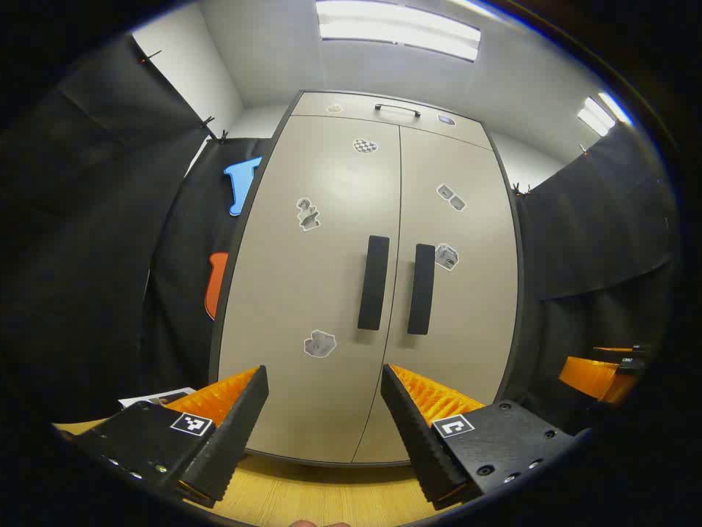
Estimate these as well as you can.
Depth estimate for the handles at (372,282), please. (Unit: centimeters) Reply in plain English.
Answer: Roughly 29.6 cm from the viewpoint.
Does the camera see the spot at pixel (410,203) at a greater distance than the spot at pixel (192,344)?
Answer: No.
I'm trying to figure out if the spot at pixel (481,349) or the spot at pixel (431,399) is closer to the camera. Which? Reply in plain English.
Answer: The spot at pixel (431,399) is closer.
